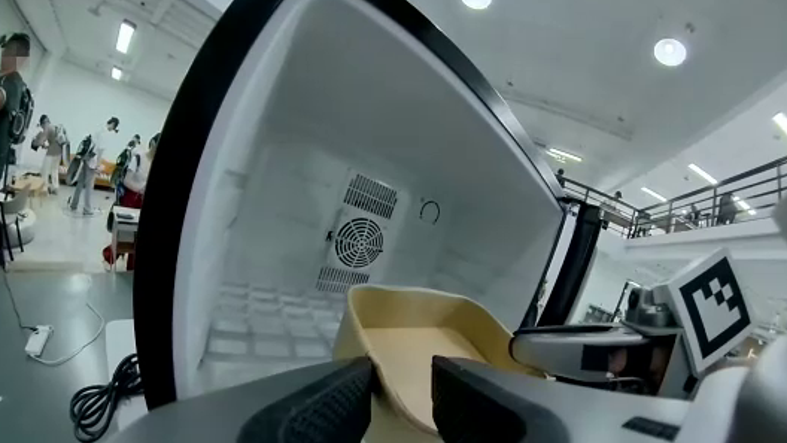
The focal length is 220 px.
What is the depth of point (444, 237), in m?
0.441
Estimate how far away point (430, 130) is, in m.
0.200
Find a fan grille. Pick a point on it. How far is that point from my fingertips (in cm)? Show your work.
Where the fingertips would meet: at (414, 350), depth ≈ 11.0 cm
Fan grille: at (359, 236), depth ≈ 34.3 cm
Forward = object depth - fingertip depth = 34.3 - 11.0 = 23.3 cm
Right of the fingertips ≈ -6.8 cm
Down from the fingertips ≈ -7.0 cm
Distance = sqrt(forward^2 + right^2 + down^2) = sqrt(23.3^2 + (-6.8)^2 + (-7.0)^2) = 25.3 cm
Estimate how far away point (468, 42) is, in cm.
325.2
